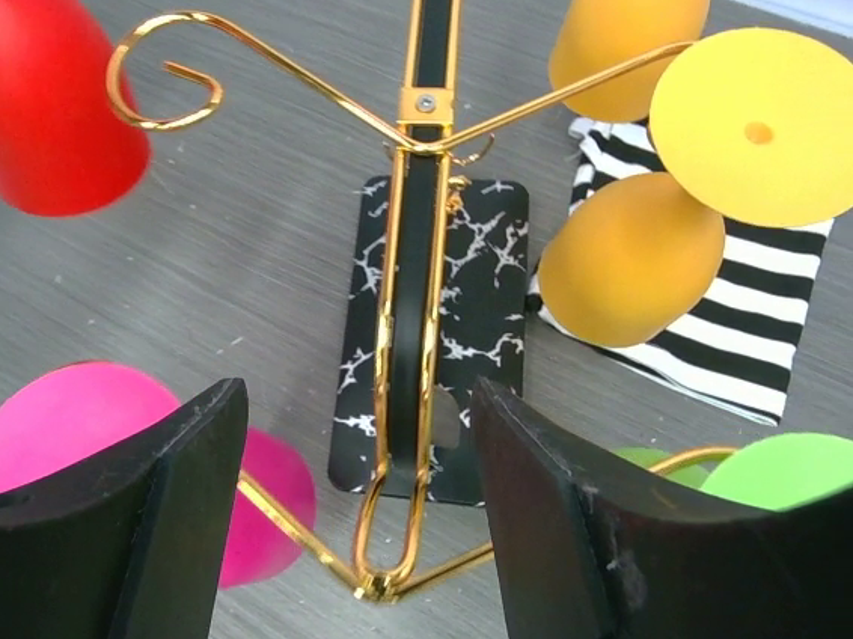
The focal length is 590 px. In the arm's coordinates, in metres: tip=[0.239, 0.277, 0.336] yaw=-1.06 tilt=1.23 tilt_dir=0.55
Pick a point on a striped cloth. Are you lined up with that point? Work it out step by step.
Striped cloth: at (727, 354)
Where the gripper would land if lowered straight down: (378, 429)
Gap right in the image ≈ 0.242 m
Gap up in the image ≈ 0.094 m
Image right, in the arm's axes = (cos(yaw), sin(yaw)) = (cos(-1.06), sin(-1.06)) = (0.489, -0.872)
Image up, in the arm's axes = (-sin(yaw), cos(yaw)) = (0.872, 0.489)
Move = gap right * image right + gap up * image up = 0.242 * (0.489, -0.872) + 0.094 * (0.872, 0.489) = (0.200, -0.165) m
Target = tip + move = (0.239, 0.277) + (0.200, -0.165) = (0.439, 0.112) m
Length of the move = sqrt(0.200^2 + (-0.165)^2) = 0.259 m
Lined up (within 0.02 m)? 0.259 >= 0.02, so no
